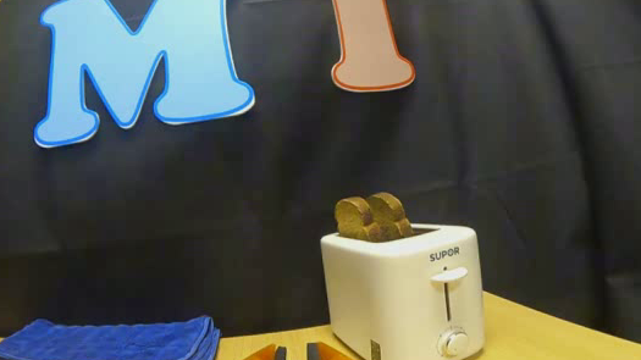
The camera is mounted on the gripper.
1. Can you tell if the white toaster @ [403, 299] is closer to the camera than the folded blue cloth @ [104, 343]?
Yes
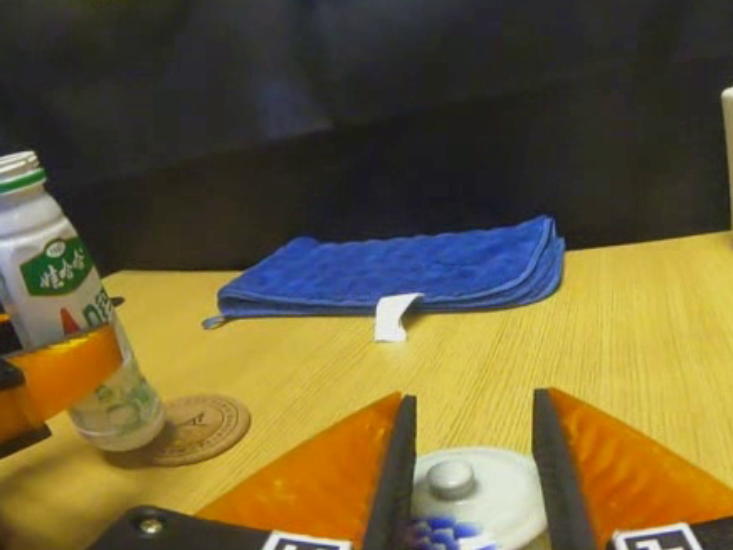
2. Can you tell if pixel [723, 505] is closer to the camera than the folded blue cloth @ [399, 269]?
Yes
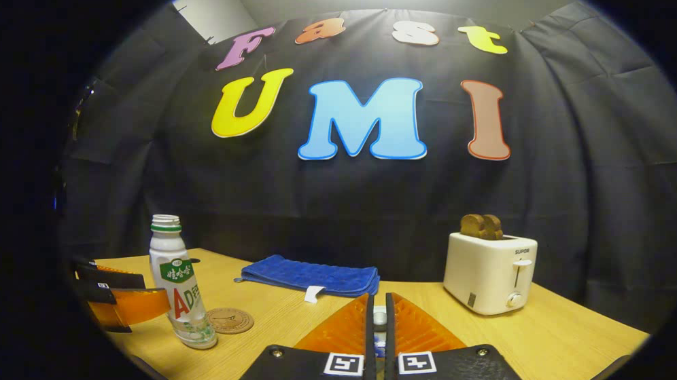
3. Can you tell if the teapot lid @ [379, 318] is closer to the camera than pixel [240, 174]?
Yes
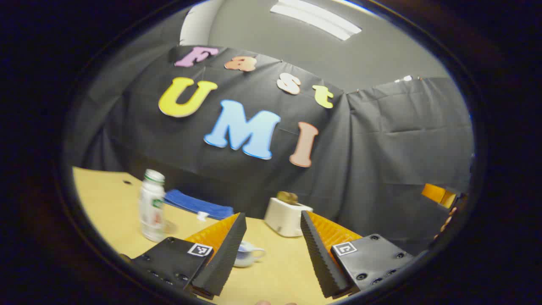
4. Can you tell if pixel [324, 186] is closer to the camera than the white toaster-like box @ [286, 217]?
No
